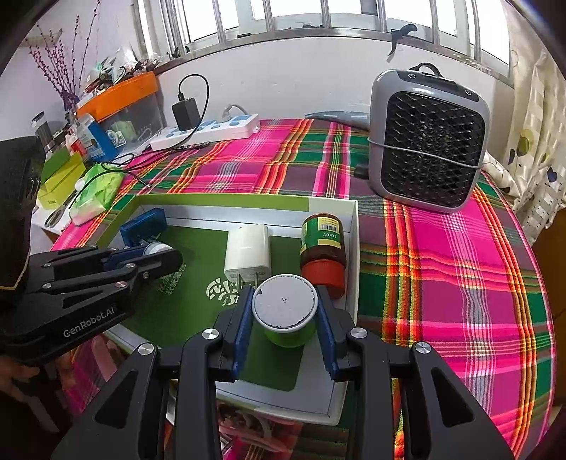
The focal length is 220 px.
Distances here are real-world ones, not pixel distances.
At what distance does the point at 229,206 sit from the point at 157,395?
0.162 meters

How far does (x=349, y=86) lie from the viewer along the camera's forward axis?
16.56 inches

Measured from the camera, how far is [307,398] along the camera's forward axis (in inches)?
3.91

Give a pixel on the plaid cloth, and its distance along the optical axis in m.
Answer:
(442,254), 0.151 m

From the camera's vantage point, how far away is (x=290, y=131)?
1.181ft

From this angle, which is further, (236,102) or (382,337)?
(236,102)

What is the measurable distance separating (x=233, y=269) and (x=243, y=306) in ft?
0.172

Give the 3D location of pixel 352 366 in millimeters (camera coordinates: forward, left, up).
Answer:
(64, -25, -45)

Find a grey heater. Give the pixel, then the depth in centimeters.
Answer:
[429,137], 13.5 centimeters

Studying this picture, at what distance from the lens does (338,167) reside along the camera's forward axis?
255 millimetres

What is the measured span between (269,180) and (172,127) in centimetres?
59.2

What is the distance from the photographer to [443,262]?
0.146m

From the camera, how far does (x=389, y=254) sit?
0.527 feet

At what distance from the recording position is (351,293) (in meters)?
0.119

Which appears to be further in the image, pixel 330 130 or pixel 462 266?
pixel 330 130

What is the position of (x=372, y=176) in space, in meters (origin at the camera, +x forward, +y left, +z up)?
(0.194, -0.089, 0.060)

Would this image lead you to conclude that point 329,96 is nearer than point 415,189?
No

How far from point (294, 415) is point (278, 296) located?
0.239 feet

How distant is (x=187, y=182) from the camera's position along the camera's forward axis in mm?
275
